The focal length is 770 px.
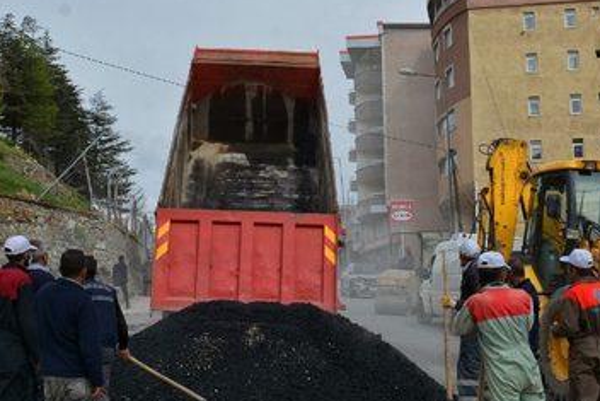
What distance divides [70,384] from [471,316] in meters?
2.61

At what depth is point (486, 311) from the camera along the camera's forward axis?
510 centimetres

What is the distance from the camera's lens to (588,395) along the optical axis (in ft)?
18.1

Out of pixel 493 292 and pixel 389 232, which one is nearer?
pixel 493 292

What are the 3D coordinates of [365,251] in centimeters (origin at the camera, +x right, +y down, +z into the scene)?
(550, 430, 6465)

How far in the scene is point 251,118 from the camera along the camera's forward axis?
1102 centimetres

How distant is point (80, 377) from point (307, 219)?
4.77 metres

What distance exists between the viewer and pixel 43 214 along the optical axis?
20.7 metres

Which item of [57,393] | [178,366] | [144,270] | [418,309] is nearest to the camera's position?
[57,393]

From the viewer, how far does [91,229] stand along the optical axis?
2339 cm

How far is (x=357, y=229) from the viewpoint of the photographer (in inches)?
2723

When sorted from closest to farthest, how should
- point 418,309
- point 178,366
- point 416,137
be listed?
point 178,366 → point 418,309 → point 416,137

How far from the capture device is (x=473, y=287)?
7398 millimetres

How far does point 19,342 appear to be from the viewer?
531 centimetres

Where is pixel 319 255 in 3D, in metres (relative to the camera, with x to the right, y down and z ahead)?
(0.23, 0.64, 9.01)

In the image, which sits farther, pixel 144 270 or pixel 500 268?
pixel 144 270

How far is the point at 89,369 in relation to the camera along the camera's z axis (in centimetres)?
452

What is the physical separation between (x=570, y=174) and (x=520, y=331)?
13.8 ft

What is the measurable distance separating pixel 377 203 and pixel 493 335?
58.3 metres

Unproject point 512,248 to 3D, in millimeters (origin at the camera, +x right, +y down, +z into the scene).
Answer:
(2815, 635, 10245)

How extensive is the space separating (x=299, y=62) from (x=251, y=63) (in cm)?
65

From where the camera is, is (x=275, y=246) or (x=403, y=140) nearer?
(x=275, y=246)

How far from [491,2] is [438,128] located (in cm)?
847
